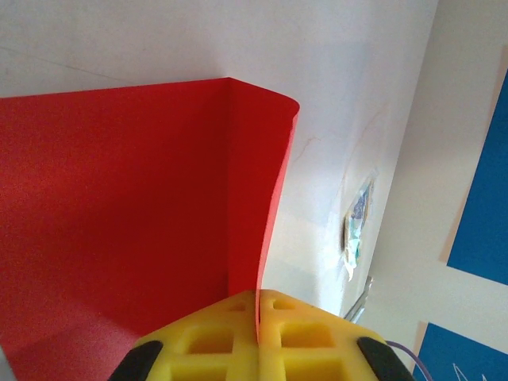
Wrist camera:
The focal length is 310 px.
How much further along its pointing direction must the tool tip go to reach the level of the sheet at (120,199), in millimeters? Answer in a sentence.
The gripper's remaining advance to be level with the sheet at (120,199) is 20 mm.
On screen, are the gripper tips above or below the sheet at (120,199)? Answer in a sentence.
The gripper tips appear below the sheet at (120,199) in the frame.
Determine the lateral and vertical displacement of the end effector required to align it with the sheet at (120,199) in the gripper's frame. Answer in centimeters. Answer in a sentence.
Aligning the claw with the sheet at (120,199) in the tool frame takes 4.5 cm left and 2.5 cm up.
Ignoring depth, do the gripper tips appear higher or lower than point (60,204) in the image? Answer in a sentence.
The gripper tips are lower in the image.
